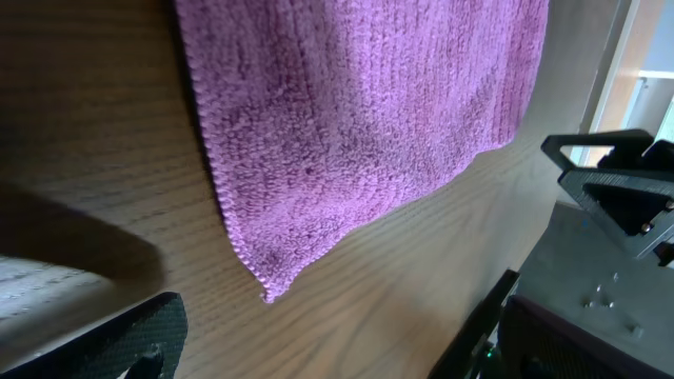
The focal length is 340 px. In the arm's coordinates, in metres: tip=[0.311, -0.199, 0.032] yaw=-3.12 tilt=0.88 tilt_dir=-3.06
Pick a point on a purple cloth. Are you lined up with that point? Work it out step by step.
Purple cloth: pixel (359, 93)
Spot straight below the gripper: (250, 258)
Gap right in the picture ≈ 0.058 m
Gap up in the picture ≈ 0.050 m
Picture right, in the arm's axes = (cos(yaw), sin(yaw)) = (cos(-3.12), sin(-3.12)) = (-1.000, -0.022)
Picture up, in the arm's axes = (-sin(yaw), cos(yaw)) = (0.022, -1.000)
Move = gap right * picture right + gap up * picture up = 0.058 * (-1.000, -0.022) + 0.050 * (0.022, -1.000) = (-0.057, -0.051) m
Goal = tip + move = (0.311, -0.199) + (-0.057, -0.051) = (0.254, -0.250) m
Length of the move = sqrt((-0.057)^2 + (-0.051)^2) = 0.076 m
Lined up (within 0.02 m)? 0.076 >= 0.02, so no
